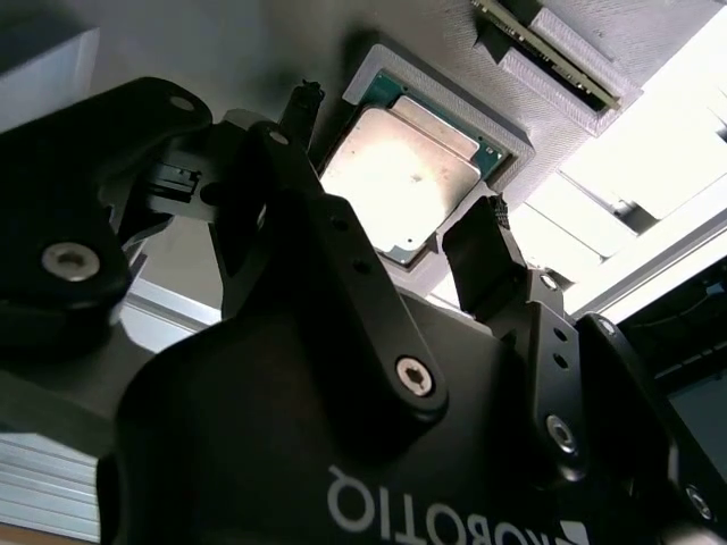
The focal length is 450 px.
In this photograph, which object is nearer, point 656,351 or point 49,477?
point 49,477

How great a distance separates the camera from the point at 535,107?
13.8 centimetres

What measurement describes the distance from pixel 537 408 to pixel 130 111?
100mm

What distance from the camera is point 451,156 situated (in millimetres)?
138

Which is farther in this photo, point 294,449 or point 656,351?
point 656,351

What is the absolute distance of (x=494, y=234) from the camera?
14.1cm

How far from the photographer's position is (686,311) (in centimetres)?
130.6

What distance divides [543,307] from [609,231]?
8.8cm

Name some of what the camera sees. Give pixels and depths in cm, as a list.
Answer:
- cpu (398,187): 14.5 cm
- memory stick (545,47): 9.9 cm

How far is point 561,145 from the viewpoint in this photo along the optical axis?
0.147 m

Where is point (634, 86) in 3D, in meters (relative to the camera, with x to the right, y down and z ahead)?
(0.066, -0.044, 0.107)

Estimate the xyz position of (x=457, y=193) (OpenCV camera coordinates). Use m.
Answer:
(0.031, -0.025, 0.147)

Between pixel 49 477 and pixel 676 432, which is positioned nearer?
pixel 676 432

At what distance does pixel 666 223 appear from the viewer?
0.561ft

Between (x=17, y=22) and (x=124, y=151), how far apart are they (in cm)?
8.2

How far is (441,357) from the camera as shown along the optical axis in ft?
0.284

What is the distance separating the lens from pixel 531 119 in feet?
0.463

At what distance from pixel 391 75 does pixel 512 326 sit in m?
0.075
